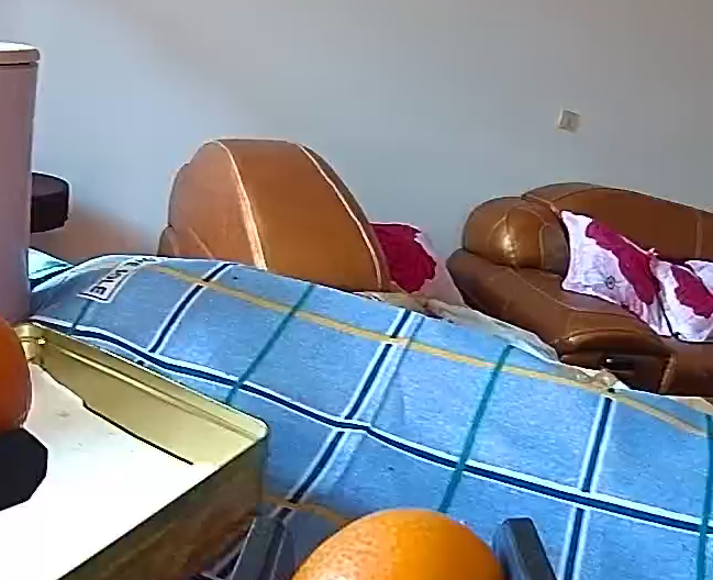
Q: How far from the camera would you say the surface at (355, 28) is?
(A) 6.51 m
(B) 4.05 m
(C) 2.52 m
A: (C)
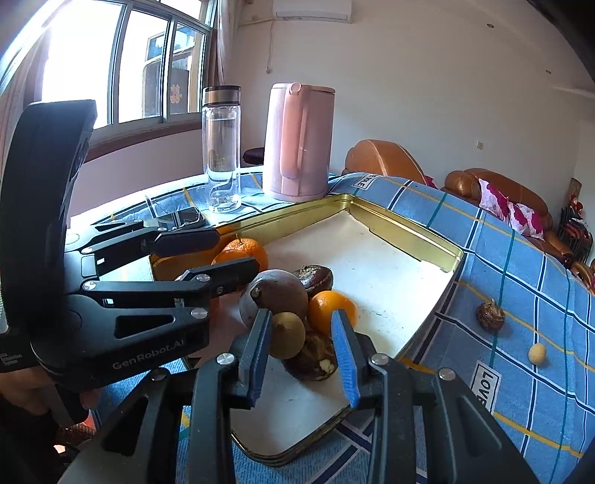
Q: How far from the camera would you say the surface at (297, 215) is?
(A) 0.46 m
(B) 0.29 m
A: (B)
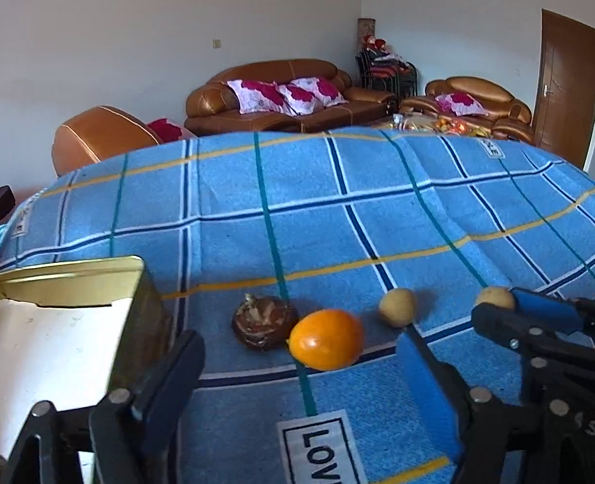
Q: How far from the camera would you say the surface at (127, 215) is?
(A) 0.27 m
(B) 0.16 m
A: (A)
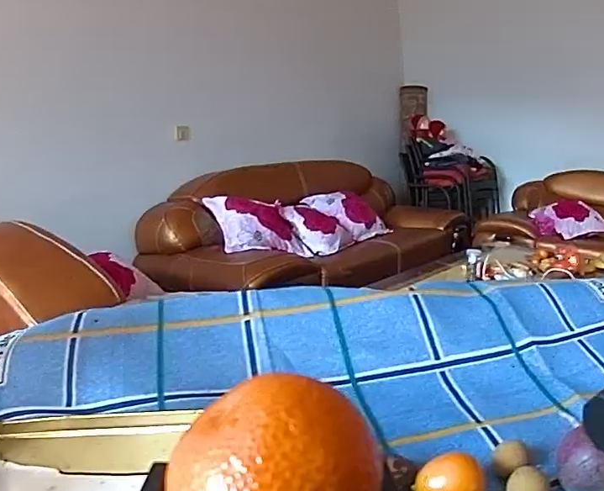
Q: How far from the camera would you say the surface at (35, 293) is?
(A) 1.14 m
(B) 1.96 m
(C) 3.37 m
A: (A)
